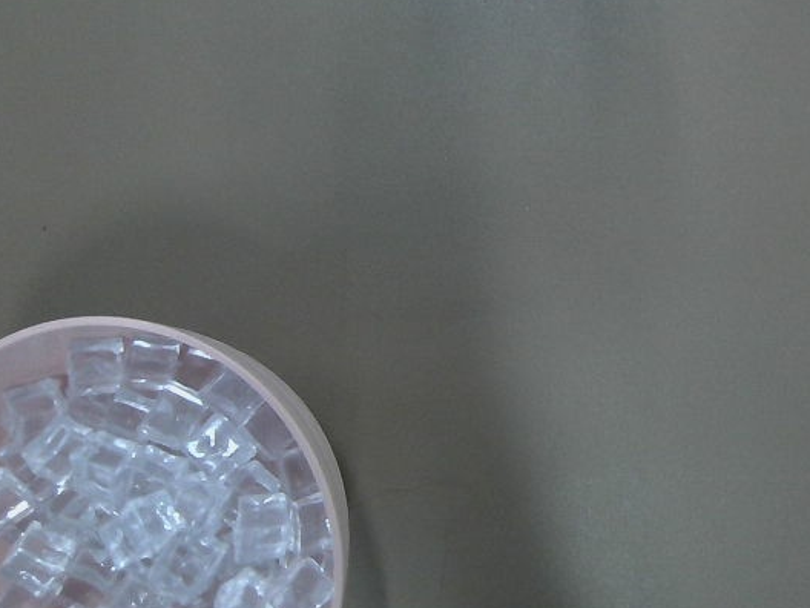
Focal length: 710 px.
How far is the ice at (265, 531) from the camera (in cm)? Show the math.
Physical span ≈ 2.9 cm
Edges: (265, 496), (265, 561)
Apparent span = 561 − 496 = 65 px
Depth = focal length × physical span / apparent span = 710 × 2.9 / 65 = 31.7 cm
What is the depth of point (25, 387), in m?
0.329
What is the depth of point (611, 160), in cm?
36.5
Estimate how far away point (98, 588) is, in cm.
32.9
